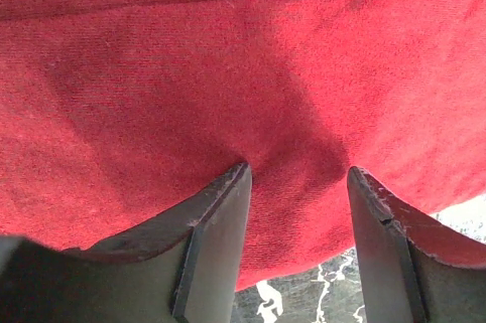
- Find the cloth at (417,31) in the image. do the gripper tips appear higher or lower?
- Lower.
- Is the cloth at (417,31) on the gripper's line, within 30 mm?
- Nope.
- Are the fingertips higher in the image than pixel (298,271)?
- Yep.
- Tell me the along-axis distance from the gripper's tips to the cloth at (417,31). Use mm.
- 39 mm.
